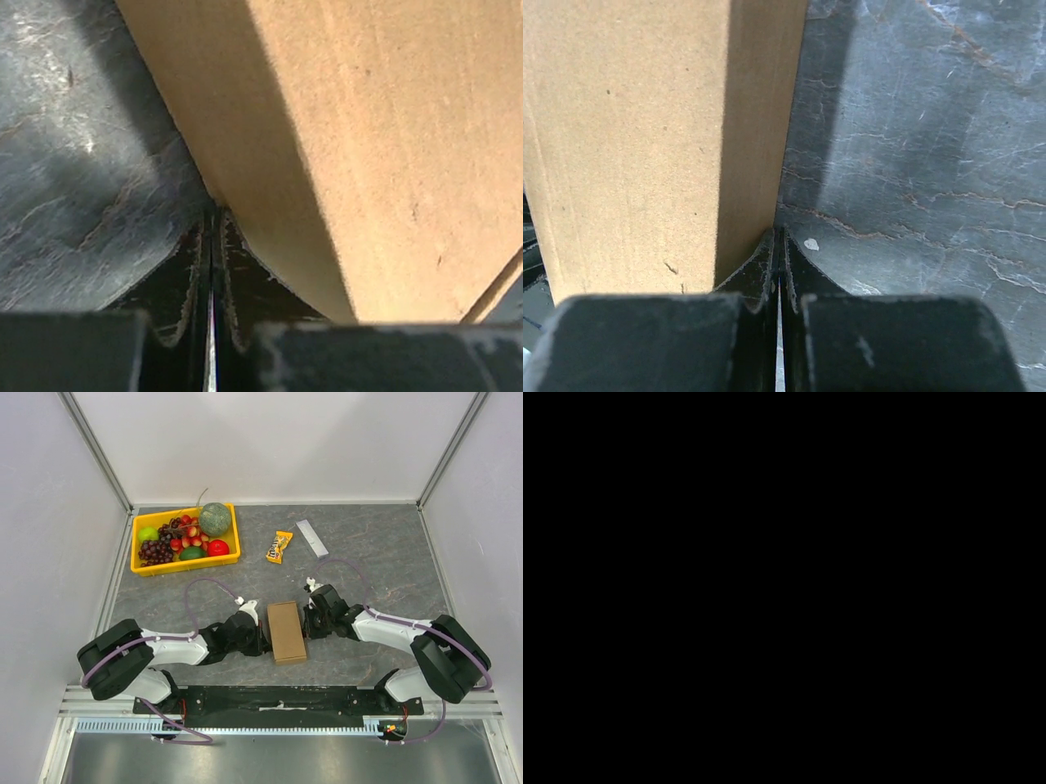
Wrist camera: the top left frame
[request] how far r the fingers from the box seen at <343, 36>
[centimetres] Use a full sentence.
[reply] The gap between the jaw tips and the box seen at <343, 36> is about 7.2 cm.
